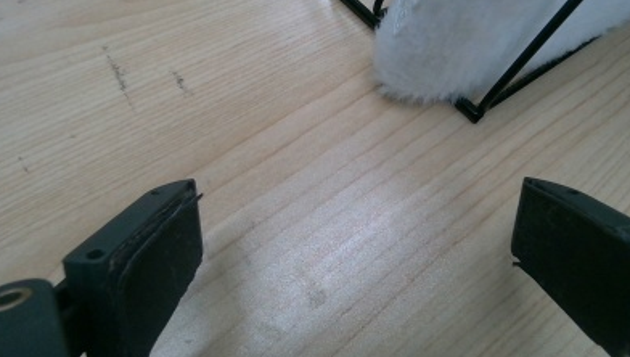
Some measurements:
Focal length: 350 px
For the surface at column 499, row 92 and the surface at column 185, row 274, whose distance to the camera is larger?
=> surface at column 499, row 92
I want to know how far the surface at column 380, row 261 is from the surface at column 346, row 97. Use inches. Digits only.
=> 2.6
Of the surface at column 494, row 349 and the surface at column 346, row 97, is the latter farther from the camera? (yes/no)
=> yes
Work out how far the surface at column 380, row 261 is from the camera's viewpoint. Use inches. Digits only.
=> 4.4
